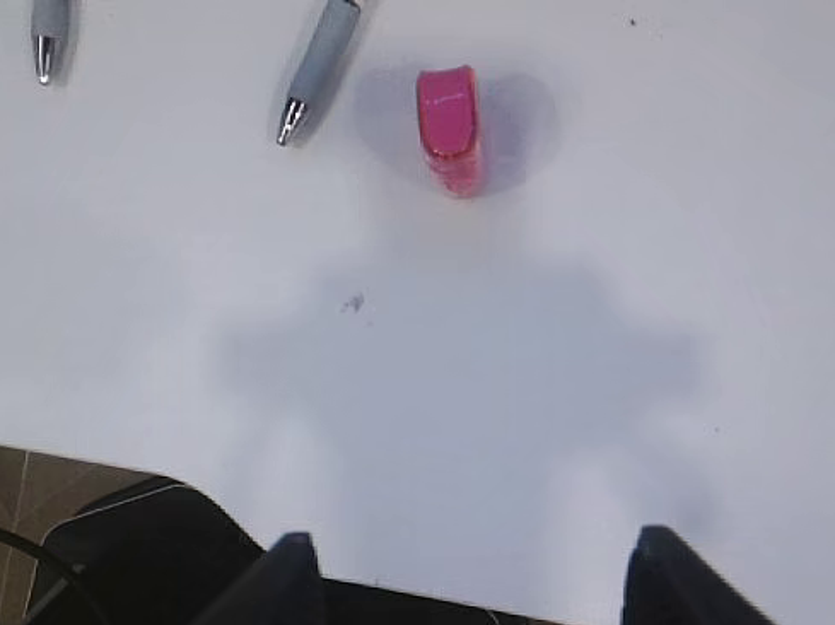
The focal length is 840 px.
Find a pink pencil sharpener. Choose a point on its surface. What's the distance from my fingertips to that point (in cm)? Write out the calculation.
Where the fingertips would meet: at (466, 553), depth ≈ 12.1 cm
Pink pencil sharpener: at (449, 123), depth ≈ 26.3 cm
Forward = object depth - fingertip depth = 26.3 - 12.1 = 14.2 cm
Right of the fingertips ≈ -0.6 cm
Down from the fingertips ≈ -10.5 cm
Total distance = sqrt(forward^2 + right^2 + down^2) = sqrt(14.2^2 + (-0.6)^2 + (-10.5)^2) = 17.7 cm
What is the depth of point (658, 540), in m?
0.112
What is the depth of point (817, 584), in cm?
27.9
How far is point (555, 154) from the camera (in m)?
0.298
